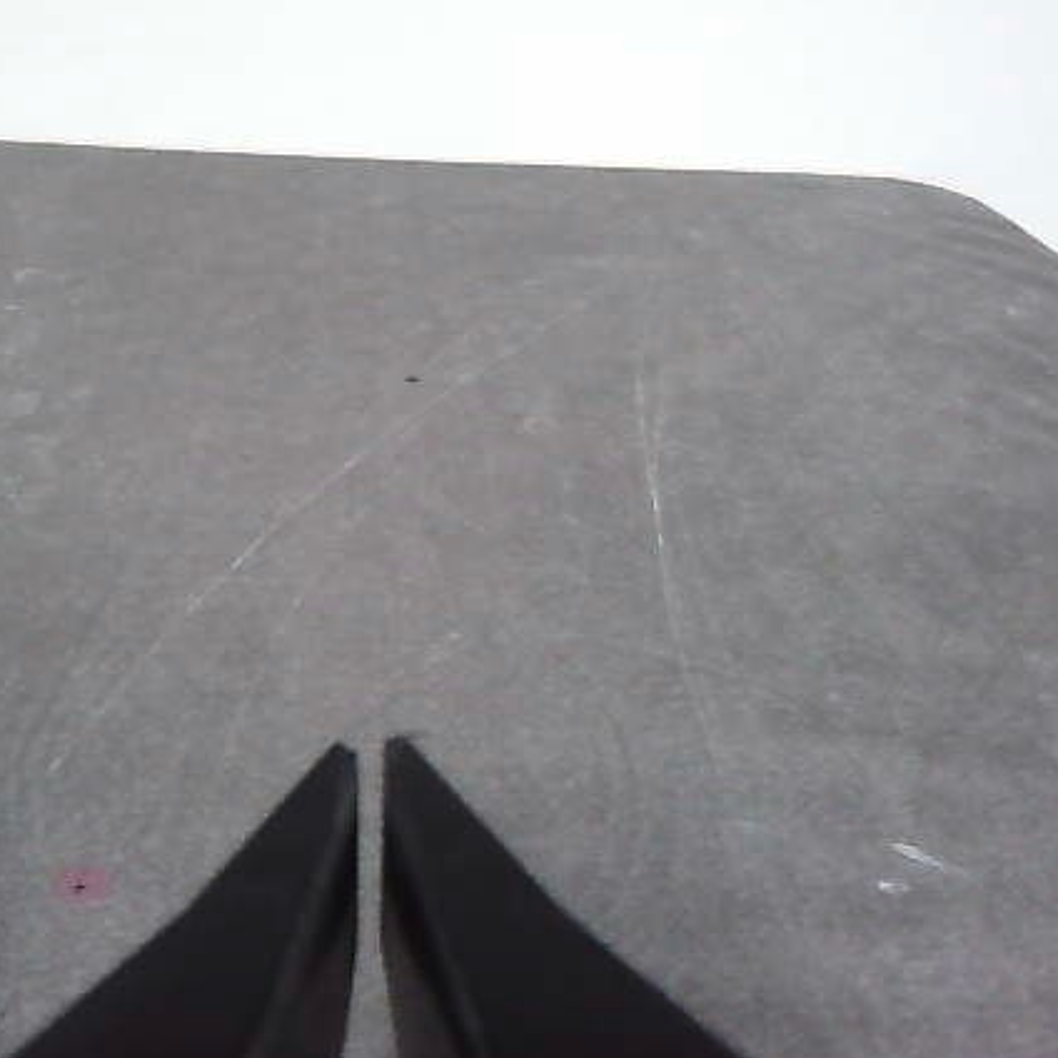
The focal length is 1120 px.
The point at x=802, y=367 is 0 mm above the table.
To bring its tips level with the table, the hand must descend 115 mm.
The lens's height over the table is 209 mm.
